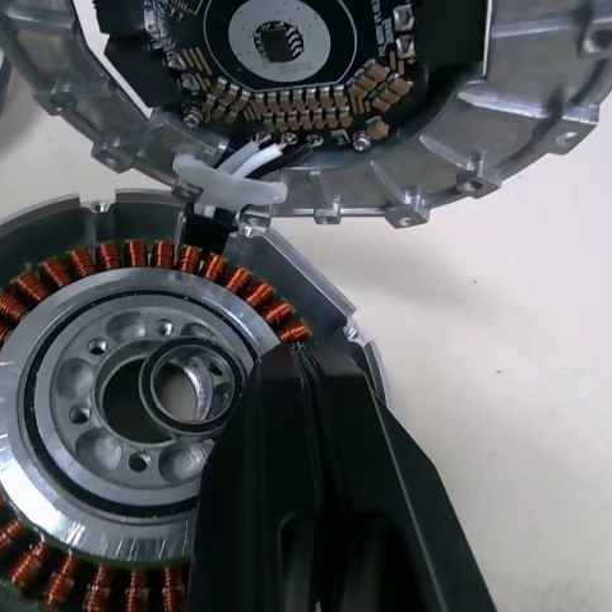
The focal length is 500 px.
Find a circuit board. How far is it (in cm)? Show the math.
Pixel: (273, 50)
Edges: (124, 74), (427, 74)
Size in pixels = 427 − 124 = 303 px
True size ≈ 5.3 cm
Distance from the camera = focal length × true size ÷ size in pixels = 500 × 5.3 ÷ 303 = 8.7 cm
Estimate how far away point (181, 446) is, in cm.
9.7
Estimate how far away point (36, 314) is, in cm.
10.4
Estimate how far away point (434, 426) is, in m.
0.129
